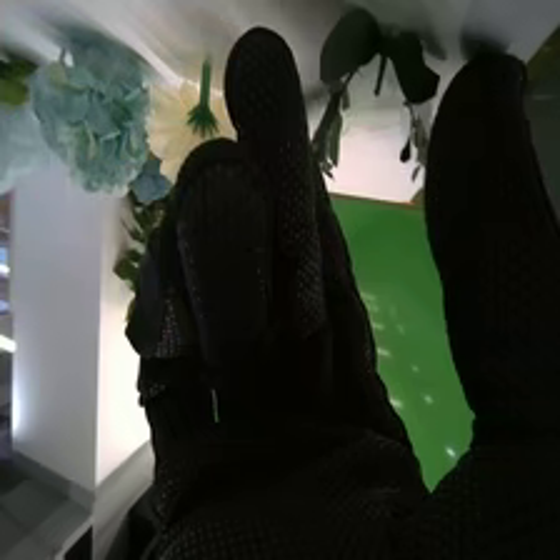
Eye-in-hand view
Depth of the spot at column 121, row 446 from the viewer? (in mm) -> 2846 mm
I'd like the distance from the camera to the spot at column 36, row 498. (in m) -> 2.664 m
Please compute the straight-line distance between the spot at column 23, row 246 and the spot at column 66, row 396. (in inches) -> 36.0 in
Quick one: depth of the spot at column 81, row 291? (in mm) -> 2596 mm
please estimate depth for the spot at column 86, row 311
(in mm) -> 2594 mm
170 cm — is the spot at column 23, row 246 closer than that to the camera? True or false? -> false
